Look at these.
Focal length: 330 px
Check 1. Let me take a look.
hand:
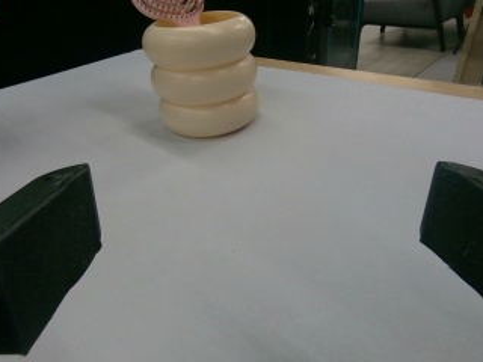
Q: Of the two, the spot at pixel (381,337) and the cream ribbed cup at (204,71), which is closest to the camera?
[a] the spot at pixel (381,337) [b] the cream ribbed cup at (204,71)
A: [a] the spot at pixel (381,337)
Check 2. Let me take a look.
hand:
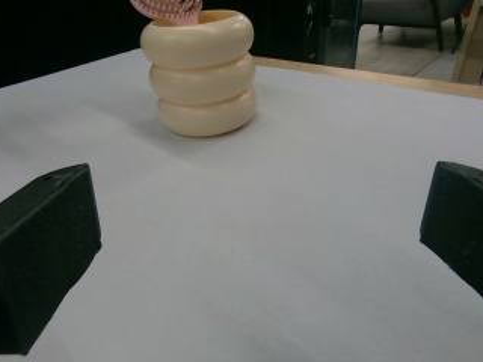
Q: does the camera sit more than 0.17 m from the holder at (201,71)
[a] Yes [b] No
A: [a] Yes
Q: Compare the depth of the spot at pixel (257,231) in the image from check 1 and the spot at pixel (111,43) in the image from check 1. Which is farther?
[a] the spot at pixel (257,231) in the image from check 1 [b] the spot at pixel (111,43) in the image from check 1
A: [b] the spot at pixel (111,43) in the image from check 1
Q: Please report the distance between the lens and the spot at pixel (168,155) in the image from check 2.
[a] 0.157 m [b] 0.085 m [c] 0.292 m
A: [c] 0.292 m
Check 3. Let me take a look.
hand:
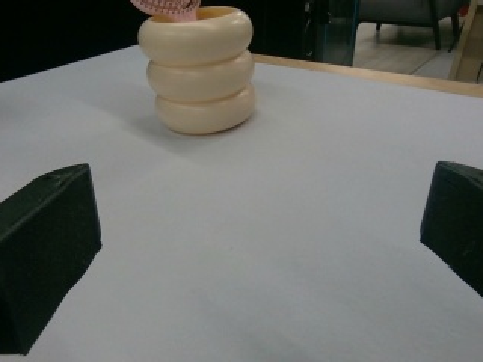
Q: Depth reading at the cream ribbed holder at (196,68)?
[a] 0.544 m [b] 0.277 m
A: [b] 0.277 m
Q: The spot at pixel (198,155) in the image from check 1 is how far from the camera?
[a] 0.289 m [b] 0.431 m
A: [a] 0.289 m
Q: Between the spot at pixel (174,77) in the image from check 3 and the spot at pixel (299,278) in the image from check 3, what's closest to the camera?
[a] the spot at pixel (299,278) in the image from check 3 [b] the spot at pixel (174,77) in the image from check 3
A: [a] the spot at pixel (299,278) in the image from check 3
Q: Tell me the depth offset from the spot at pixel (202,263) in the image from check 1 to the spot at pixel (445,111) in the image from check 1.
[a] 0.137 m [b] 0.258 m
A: [a] 0.137 m
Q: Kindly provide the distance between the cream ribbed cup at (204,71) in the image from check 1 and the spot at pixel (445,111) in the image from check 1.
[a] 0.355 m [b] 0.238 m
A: [b] 0.238 m
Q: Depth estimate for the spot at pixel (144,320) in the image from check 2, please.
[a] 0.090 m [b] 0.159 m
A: [b] 0.159 m
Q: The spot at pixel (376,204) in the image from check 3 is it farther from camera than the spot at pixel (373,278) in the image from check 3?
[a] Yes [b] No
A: [a] Yes
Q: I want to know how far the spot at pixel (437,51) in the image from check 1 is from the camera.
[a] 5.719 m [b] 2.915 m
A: [b] 2.915 m
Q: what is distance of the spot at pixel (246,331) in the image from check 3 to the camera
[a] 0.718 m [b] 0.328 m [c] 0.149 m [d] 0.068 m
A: [c] 0.149 m
